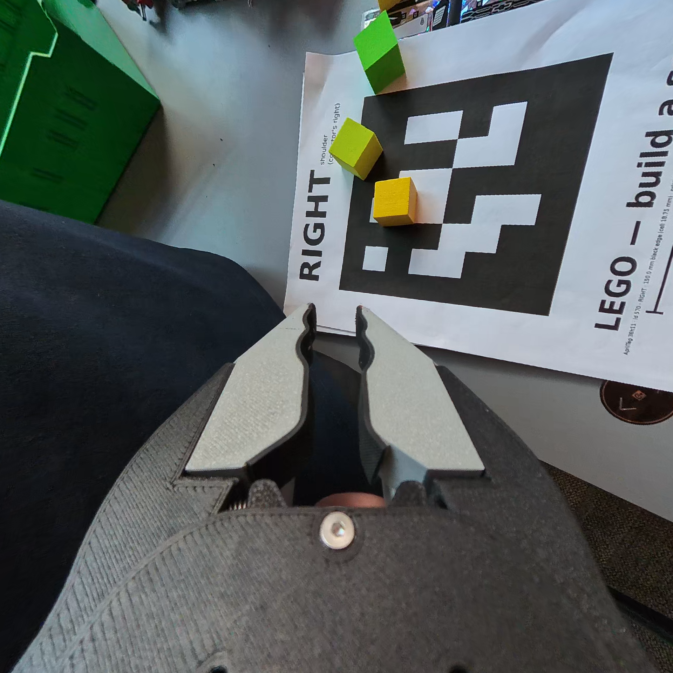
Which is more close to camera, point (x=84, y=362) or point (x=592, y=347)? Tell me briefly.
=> Point (x=84, y=362), it seems.
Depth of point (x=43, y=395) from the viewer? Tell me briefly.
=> Depth: 11.1 cm.
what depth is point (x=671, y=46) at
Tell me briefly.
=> 15.2 cm from the camera.
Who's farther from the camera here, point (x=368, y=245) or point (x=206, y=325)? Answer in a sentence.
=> It's point (x=368, y=245).
